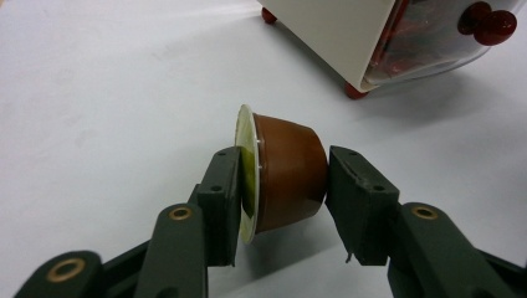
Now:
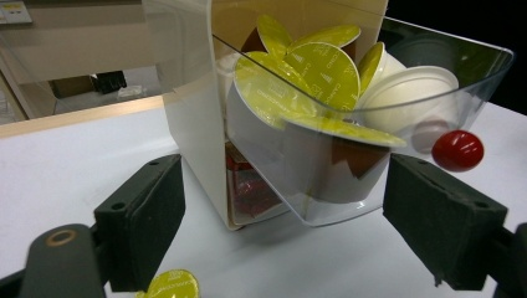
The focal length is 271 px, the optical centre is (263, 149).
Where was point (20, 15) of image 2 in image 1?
out of view
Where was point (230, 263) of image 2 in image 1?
[354, 133]
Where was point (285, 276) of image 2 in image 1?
[426, 152]
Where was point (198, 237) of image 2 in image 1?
[306, 104]
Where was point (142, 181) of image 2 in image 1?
on the gripper
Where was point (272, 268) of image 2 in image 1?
[408, 143]
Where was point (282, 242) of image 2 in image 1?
[413, 118]
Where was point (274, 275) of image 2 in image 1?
[412, 149]
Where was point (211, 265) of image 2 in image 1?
[332, 132]
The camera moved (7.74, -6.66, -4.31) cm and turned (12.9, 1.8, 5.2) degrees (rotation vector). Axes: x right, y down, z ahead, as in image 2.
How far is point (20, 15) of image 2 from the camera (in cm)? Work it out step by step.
Same point in image 1: out of view, so can't triangulate
Depth by eye ≈ 115.4 cm
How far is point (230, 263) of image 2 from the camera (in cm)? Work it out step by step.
Same point in image 1: (354, 133)
Lens distortion: small
Corrected for the turn = (354, 133) rotated by (-12.9, -1.8, -5.2) degrees = (346, 186)
Shift in x = 346 − 230 = 116 px
Pixels from centre = 346 − 263 = 83 px
Depth = (focal length × move right − pixels from centre × move ahead) / shift = (271 × 7.74 − 83 × (-4.31)) / 116 = (2097.54 − (-357.73)) / 116 = 2455.27 / 116 = 21.2 cm
